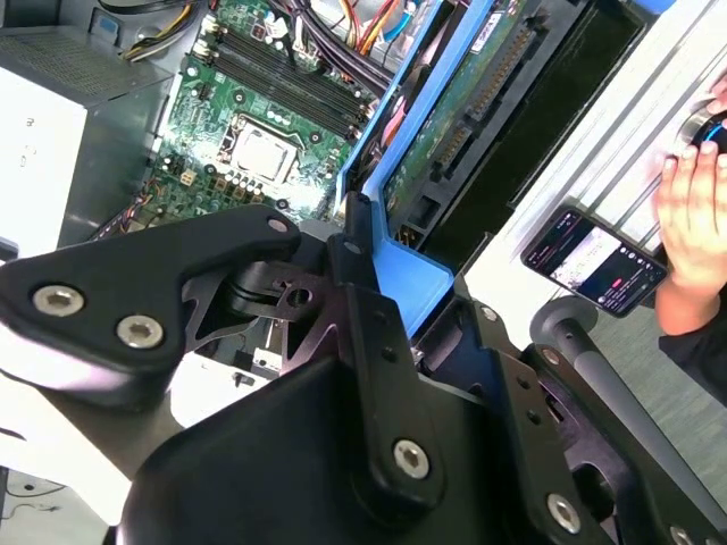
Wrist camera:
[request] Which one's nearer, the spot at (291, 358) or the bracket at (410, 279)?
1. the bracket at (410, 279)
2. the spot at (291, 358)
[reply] 2. the spot at (291, 358)
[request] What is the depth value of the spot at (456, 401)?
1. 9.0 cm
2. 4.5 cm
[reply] 1. 9.0 cm
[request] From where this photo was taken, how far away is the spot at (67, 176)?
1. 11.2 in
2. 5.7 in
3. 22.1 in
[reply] 1. 11.2 in
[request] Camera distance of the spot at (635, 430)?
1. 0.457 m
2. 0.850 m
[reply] 1. 0.457 m
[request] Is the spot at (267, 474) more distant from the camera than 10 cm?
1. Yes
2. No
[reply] 2. No
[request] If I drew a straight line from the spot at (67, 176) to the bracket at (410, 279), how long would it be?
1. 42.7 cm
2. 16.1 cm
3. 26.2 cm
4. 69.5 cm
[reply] 3. 26.2 cm
